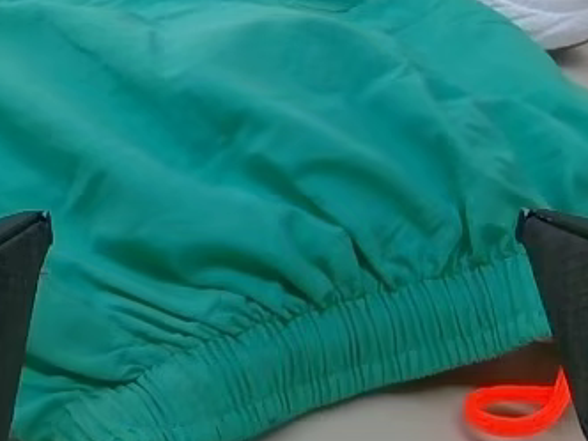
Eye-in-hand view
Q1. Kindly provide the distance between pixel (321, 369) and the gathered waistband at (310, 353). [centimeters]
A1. 0.5 cm

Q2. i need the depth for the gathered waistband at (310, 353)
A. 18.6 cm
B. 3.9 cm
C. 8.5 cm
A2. A

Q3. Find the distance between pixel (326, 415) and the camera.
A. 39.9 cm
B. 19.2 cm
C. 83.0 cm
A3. B

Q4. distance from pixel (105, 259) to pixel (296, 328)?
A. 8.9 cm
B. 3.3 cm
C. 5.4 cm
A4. C

